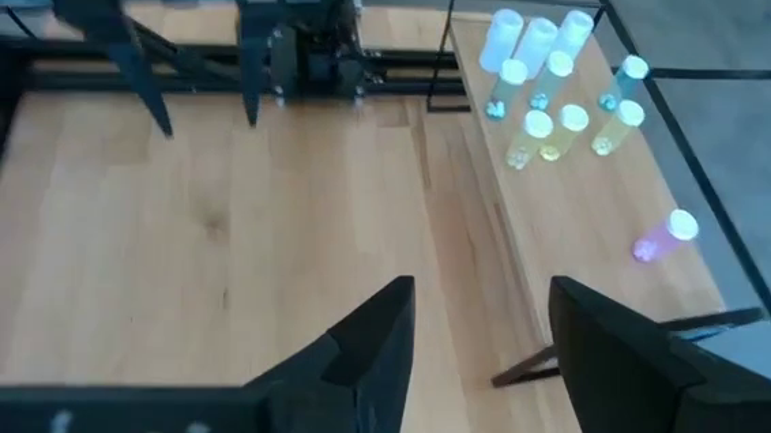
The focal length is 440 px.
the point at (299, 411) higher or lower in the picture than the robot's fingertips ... lower
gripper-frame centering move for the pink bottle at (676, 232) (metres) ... right 0.20, then down 0.08
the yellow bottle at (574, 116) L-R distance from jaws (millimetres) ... right 120
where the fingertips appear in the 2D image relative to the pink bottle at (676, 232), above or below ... below
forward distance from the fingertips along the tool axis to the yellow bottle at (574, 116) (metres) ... 0.32
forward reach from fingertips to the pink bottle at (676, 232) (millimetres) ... 254
